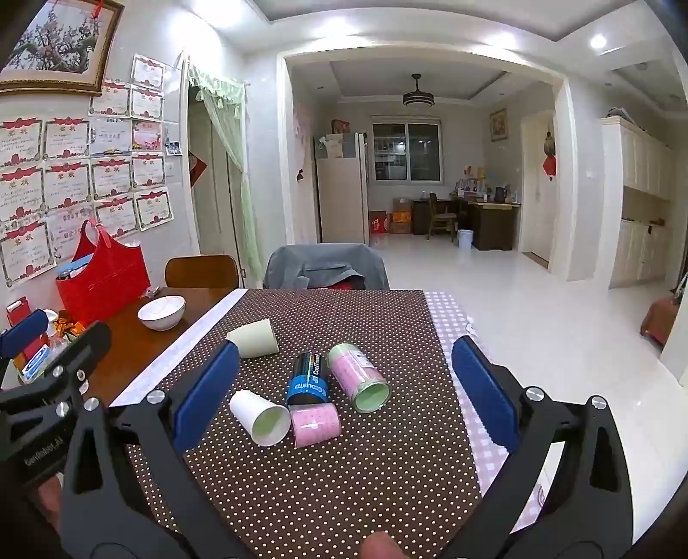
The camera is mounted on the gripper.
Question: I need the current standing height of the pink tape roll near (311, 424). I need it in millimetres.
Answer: The pink tape roll near (311, 424) stands 59 millimeters high.

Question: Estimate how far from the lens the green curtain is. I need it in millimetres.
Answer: By my estimate, the green curtain is 1688 millimeters from the camera.

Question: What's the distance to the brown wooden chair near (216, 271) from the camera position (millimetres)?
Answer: Along the camera's viewing axis, the brown wooden chair near (216, 271) is 1065 millimeters out.

